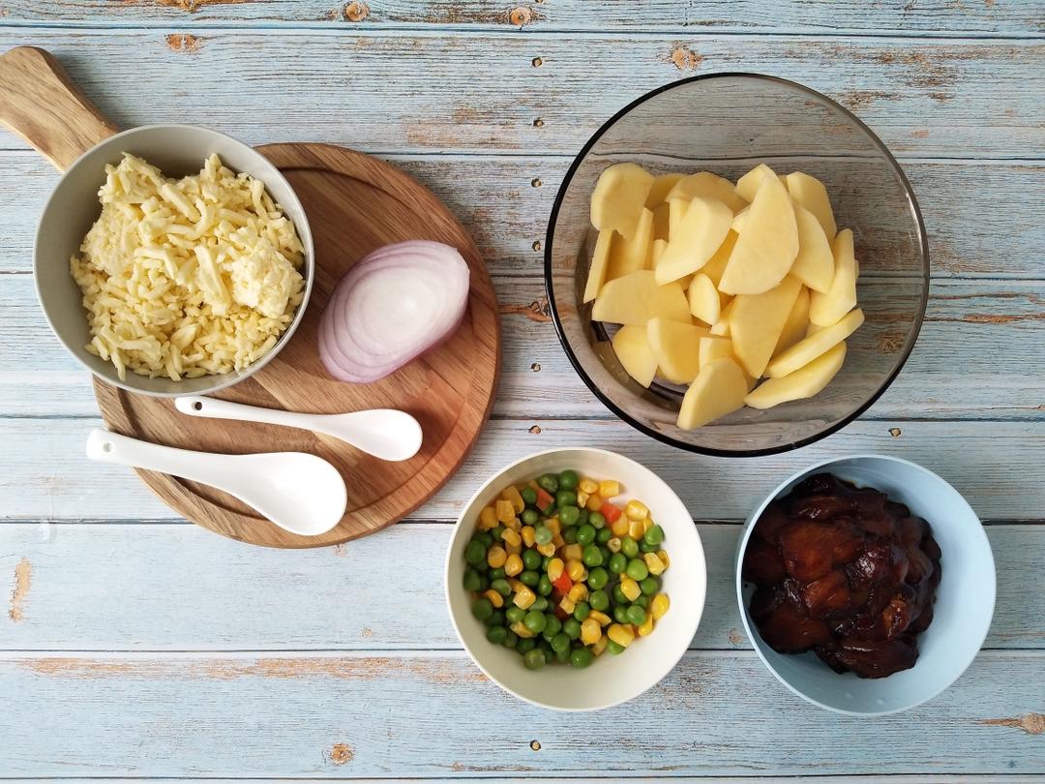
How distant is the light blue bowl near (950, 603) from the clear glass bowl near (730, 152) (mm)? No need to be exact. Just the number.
275

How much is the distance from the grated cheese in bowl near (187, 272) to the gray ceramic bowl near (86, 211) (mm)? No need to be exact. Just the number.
68

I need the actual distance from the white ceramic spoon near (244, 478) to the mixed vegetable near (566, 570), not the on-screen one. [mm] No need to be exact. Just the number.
182

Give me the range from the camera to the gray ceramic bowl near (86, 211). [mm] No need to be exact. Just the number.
511

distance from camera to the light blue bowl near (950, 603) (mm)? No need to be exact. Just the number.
564

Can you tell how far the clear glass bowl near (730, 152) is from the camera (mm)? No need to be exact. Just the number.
539

